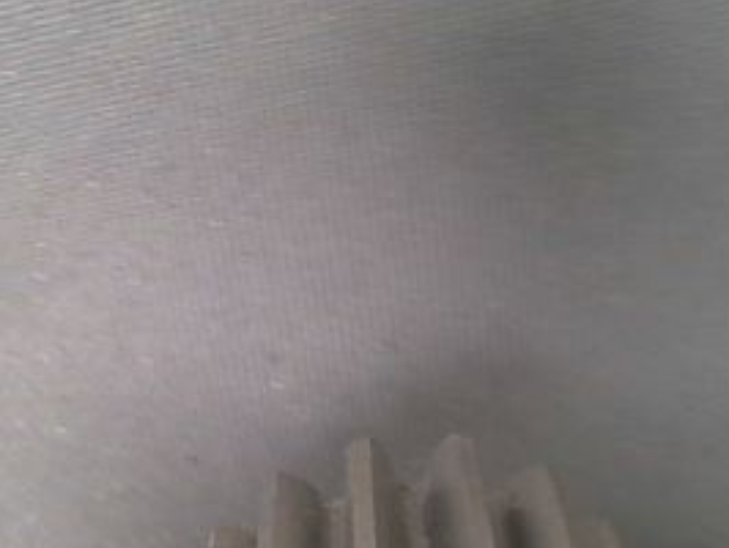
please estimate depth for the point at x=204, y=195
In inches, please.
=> 4.9 in
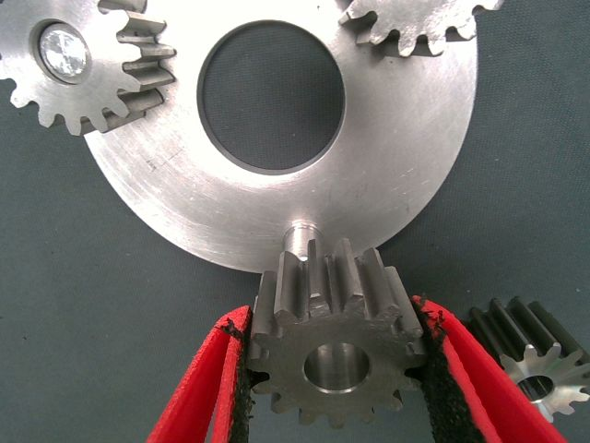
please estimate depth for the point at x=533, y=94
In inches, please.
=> 4.9 in
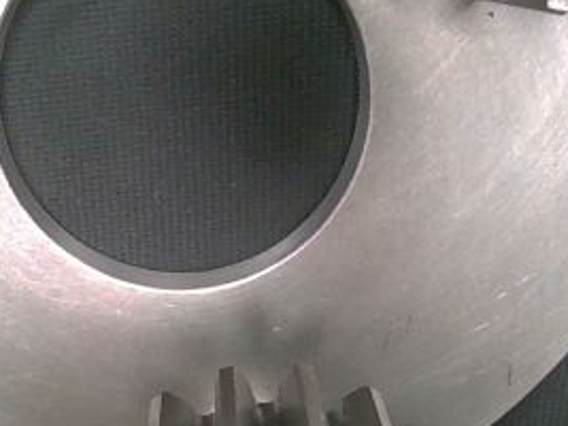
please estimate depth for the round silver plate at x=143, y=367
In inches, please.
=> 4.7 in
